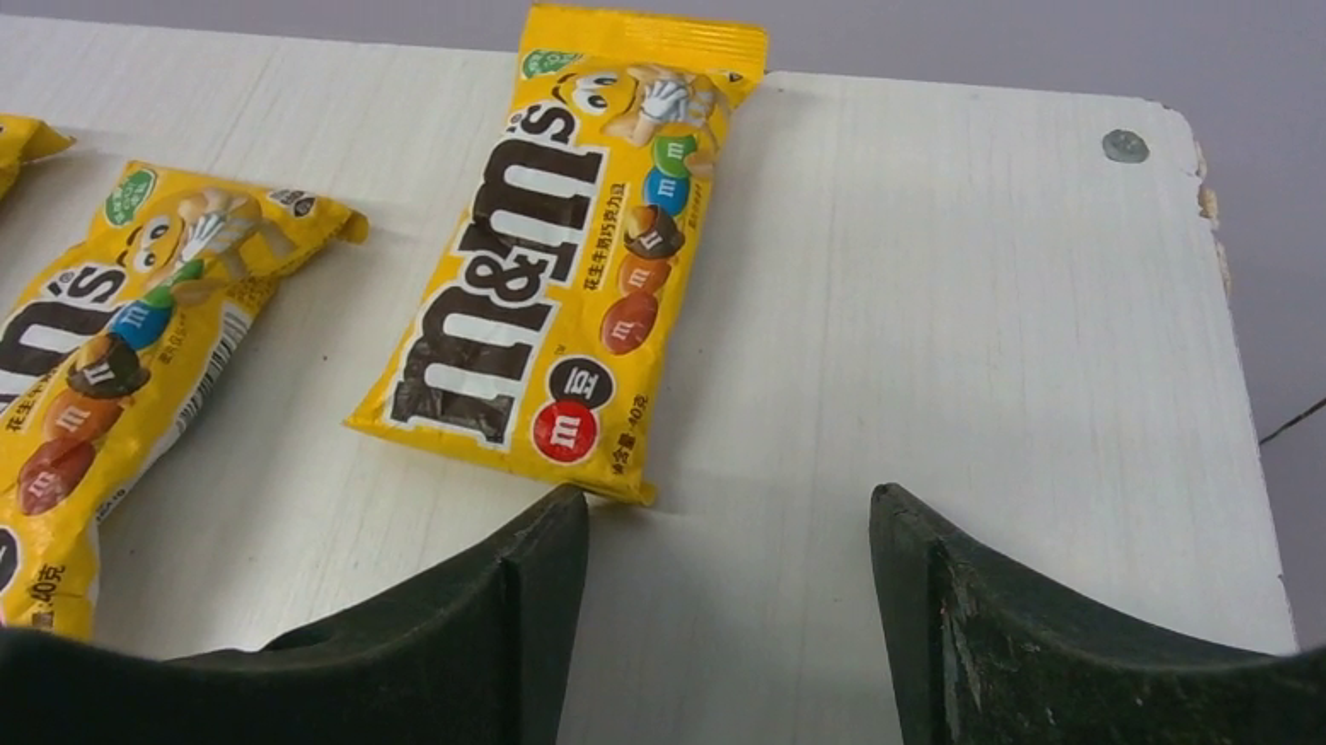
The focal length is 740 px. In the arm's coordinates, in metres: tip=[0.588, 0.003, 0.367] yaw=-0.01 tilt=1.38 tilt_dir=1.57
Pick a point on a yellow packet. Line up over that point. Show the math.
Yellow packet: pixel (133, 316)
Where the gripper would land: (729, 506)
Offset right in the picture ≈ -0.115 m
Offset up in the picture ≈ 0.028 m
Picture right, in the arm's axes = (cos(yaw), sin(yaw)) = (cos(-0.01), sin(-0.01)) = (1.000, -0.010)
Picture up, in the arm's axes = (-sin(yaw), cos(yaw)) = (0.010, 1.000)
Move = offset right × picture right + offset up × picture up = -0.115 × (1.000, -0.010) + 0.028 × (0.010, 1.000) = (-0.115, 0.029) m
New position = tip + move = (0.588, 0.003) + (-0.115, 0.029) = (0.473, 0.032) m
Length of the move = √((-0.115)² + 0.029²) = 0.119 m
Lined up before moving (within 0.02 m)? 0.119 ≥ 0.02, so no
